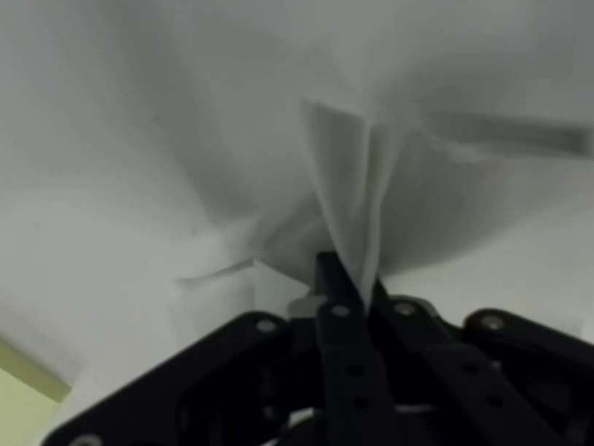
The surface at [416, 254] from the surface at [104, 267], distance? approximately 10.3 cm
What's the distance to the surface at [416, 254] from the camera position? approximately 16.4 cm
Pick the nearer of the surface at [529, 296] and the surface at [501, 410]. the surface at [501, 410]
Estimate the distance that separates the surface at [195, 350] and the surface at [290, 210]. approximately 7.2 cm
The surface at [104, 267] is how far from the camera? approximately 18.0 cm
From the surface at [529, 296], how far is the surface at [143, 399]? approximately 13.0 cm
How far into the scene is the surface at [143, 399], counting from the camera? approximately 9.5 cm
